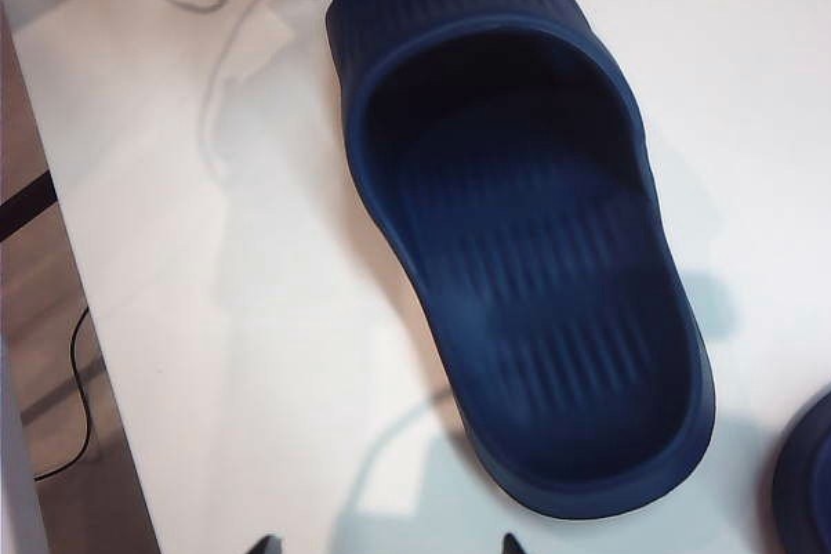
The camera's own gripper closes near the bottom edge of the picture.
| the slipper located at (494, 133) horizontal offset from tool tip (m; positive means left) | -0.02 |
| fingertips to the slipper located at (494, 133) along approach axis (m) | 0.19 |
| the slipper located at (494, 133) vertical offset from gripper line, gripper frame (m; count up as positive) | +0.01 |
